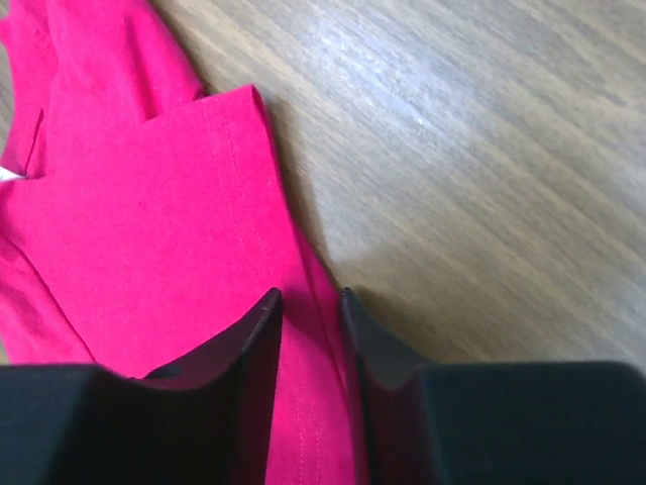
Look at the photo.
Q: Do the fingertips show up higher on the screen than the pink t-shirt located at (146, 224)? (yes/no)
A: No.
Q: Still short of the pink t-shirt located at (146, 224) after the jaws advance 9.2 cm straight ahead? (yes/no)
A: No.
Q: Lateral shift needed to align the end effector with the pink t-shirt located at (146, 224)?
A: 7.7 cm left.
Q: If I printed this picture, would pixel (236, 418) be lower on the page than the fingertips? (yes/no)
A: Yes.
